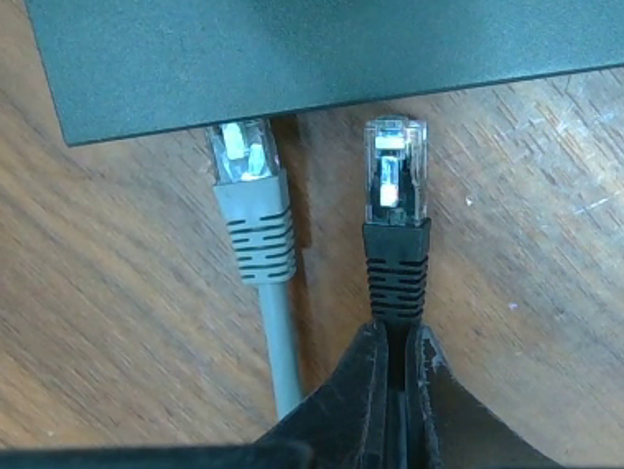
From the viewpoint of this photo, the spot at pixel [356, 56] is 0.11 meters away.
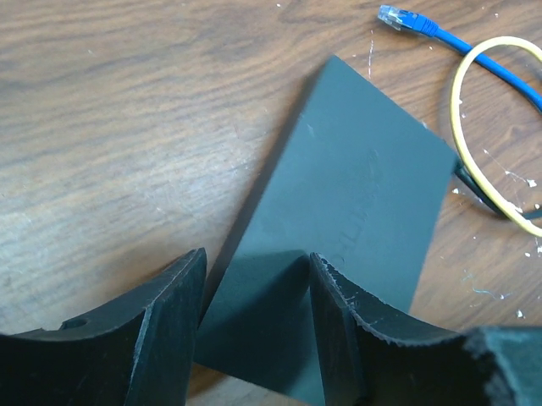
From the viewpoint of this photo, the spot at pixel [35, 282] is 0.13 meters away.
